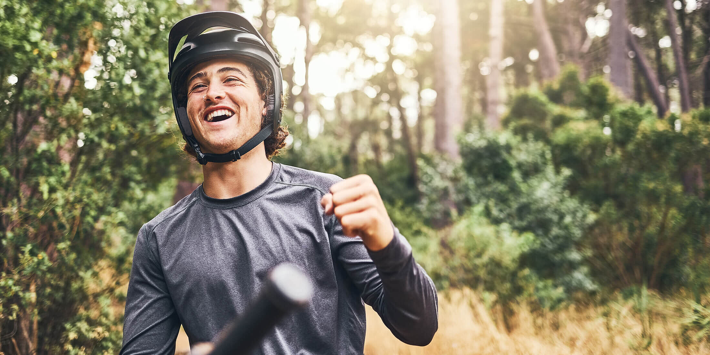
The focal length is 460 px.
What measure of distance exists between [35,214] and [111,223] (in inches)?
28.8

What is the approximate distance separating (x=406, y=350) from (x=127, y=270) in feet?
10.4

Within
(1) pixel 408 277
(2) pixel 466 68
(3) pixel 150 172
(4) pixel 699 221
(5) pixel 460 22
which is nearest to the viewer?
(1) pixel 408 277

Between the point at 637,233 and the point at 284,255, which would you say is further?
the point at 637,233

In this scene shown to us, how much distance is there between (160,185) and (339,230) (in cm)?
463

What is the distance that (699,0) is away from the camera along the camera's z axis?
962 cm

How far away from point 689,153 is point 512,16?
1827 cm

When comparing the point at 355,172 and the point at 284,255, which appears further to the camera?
the point at 355,172

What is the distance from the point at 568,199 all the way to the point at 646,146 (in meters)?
1.84

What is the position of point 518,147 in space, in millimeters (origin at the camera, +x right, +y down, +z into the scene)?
(3515, -641, 9852)

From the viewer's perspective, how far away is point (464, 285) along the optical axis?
284 inches

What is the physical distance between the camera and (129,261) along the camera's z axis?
5.00 meters

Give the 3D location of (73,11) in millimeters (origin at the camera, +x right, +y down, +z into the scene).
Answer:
(-2451, -1447, 4000)

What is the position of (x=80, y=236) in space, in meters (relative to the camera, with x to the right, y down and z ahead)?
(-2.61, 0.56, 4.35)

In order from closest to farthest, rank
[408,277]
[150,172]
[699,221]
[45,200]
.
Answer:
[408,277], [45,200], [150,172], [699,221]

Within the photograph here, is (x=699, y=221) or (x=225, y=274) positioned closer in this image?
(x=225, y=274)

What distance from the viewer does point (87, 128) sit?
4.29 m

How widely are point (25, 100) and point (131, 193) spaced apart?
1355mm

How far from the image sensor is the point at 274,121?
2244mm

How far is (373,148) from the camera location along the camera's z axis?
32.7 meters

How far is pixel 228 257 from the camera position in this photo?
188 centimetres

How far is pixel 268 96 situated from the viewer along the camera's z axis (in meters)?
2.33

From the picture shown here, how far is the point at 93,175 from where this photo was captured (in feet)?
14.6
